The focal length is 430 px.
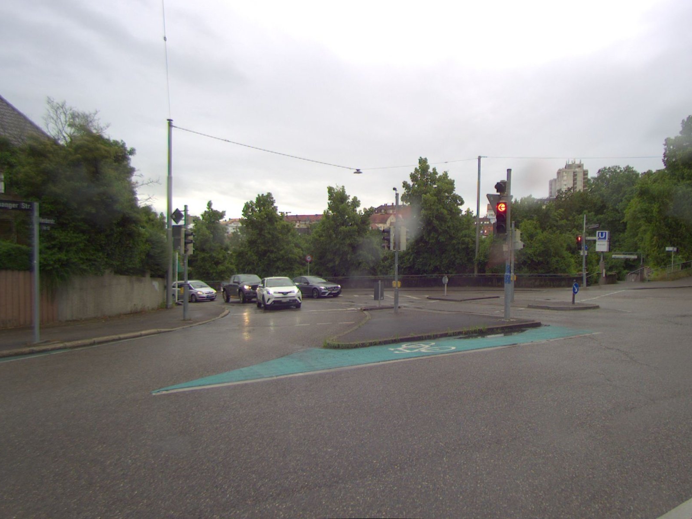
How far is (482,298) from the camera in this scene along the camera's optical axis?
1887 cm

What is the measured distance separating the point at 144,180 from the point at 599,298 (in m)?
19.3

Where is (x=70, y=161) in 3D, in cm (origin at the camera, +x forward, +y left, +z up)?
(1343, 825, 284)

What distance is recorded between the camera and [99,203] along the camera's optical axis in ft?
46.7

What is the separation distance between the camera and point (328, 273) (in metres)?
41.4

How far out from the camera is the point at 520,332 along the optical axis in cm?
941

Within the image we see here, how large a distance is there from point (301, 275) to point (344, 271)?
4187 mm

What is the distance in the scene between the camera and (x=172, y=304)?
21.9m

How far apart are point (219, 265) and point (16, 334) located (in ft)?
127

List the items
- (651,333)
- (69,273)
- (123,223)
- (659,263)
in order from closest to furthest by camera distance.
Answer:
1. (651,333)
2. (69,273)
3. (123,223)
4. (659,263)

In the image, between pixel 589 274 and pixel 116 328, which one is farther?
pixel 589 274

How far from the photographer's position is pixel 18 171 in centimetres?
1218

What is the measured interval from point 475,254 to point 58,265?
25229 mm

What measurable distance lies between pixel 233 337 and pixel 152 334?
2.42 m

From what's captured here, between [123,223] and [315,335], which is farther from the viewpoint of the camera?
[123,223]

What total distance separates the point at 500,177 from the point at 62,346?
36.0 ft

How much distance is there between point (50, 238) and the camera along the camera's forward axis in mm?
13628

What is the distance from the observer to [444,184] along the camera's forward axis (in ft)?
112

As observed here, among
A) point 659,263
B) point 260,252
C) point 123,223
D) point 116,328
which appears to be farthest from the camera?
point 260,252

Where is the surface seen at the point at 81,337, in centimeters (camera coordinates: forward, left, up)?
(1007, 597, -171)

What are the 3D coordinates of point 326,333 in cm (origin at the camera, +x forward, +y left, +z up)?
(924, 41, -154)

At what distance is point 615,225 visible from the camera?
71654mm

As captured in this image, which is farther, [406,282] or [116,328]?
[406,282]
